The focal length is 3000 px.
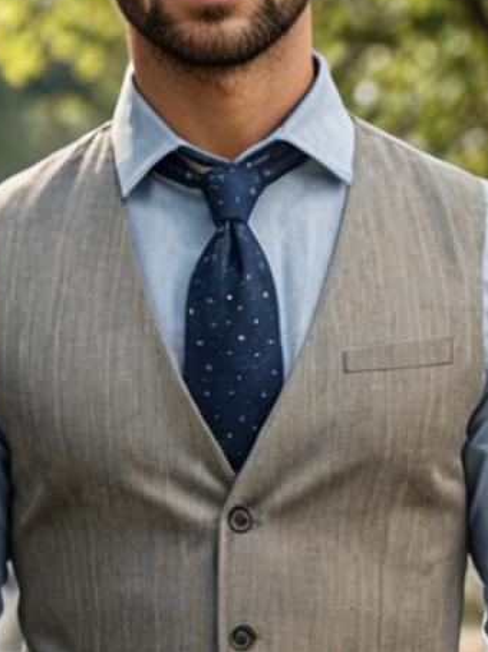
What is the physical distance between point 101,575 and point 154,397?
0.57 feet

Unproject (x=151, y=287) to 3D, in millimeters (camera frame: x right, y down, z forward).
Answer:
(-90, -37, 2901)

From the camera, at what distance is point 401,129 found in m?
17.0

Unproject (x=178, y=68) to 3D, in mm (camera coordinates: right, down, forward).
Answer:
(-63, -250, 2917)

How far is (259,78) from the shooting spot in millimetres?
2917

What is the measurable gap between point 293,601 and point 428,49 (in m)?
14.6

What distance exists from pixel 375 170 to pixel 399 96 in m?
14.1

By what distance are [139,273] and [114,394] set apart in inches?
5.7

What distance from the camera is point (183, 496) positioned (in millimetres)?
2750

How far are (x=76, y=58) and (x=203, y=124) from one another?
47.8 ft

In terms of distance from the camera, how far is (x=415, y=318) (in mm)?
2840

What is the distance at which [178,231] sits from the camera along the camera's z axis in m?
2.95

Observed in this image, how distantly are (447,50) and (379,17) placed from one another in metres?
0.53

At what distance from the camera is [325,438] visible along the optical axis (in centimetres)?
277

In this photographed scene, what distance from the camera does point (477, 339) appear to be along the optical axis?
2847mm

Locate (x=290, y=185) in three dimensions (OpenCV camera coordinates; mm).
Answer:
(46, -137, 2949)

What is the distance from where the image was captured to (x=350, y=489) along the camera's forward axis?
9.07 feet

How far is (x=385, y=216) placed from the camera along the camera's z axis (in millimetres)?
2919
